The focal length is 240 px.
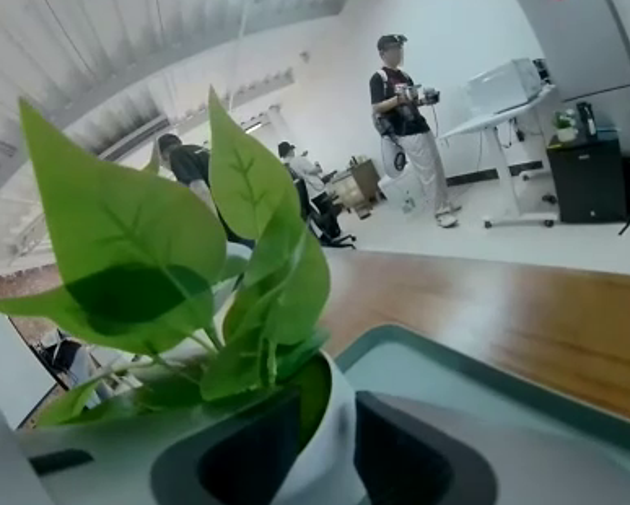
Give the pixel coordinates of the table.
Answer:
(625,329)

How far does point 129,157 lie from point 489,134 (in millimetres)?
4261

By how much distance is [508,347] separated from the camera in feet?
0.513

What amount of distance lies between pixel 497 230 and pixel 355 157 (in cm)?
345.1

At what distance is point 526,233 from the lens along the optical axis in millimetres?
1352

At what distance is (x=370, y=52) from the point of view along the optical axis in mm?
2881

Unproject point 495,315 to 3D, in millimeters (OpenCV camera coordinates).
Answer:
(168, 57, 191)

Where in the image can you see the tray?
[593,421]

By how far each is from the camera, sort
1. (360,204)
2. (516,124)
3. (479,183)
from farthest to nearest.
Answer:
(360,204)
(479,183)
(516,124)

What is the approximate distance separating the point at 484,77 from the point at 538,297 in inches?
65.61

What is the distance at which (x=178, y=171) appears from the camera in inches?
51.64

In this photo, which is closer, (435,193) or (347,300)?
(347,300)

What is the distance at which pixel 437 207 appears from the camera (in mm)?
2303

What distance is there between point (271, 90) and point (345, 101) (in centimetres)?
165.3

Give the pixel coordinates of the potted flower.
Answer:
[332,456]

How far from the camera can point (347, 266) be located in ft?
1.569

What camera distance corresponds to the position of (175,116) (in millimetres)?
3598

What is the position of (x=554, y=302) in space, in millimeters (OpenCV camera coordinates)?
(211, 42, 159)

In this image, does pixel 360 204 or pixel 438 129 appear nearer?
pixel 438 129

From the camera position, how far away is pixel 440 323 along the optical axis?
22.5 centimetres
